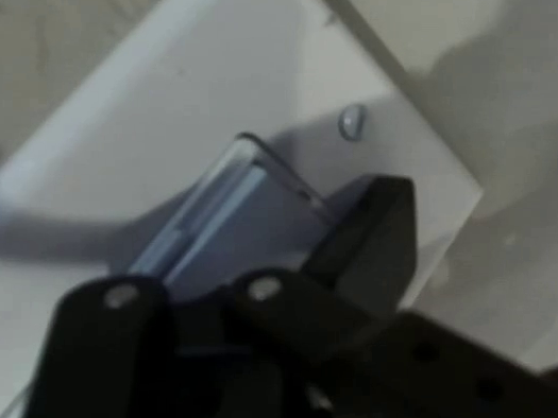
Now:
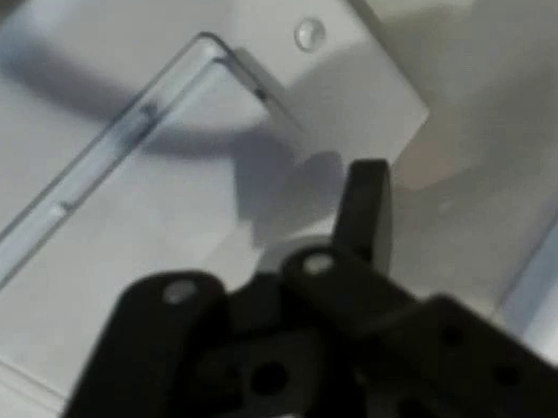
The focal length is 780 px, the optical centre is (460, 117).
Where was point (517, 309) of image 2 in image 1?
out of view
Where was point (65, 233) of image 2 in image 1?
hidden
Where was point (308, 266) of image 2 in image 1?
on the gripper
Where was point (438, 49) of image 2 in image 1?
[488, 120]
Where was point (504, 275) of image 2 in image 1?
out of view
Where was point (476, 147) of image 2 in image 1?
[532, 220]
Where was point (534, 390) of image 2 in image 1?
on the gripper
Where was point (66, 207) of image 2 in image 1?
hidden
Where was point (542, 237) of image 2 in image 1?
out of view
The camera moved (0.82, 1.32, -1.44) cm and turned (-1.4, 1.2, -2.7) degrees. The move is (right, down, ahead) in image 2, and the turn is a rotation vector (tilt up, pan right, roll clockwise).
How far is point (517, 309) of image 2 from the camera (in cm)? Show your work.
Same point in image 1: out of view, so can't triangulate
Depth by eye ≈ 22.4 cm
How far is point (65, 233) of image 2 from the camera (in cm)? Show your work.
Same point in image 1: hidden, so can't triangulate
Depth by eye ≈ 13.1 cm
